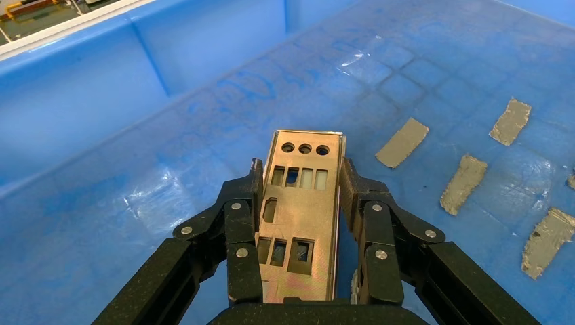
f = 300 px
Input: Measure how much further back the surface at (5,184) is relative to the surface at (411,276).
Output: About 3.5 inches.
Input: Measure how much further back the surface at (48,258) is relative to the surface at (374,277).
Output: About 3.7 inches.
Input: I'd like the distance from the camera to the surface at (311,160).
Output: About 7.2 inches.
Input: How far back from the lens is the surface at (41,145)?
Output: About 7.8 inches.
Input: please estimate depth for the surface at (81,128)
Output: About 8.2 inches.
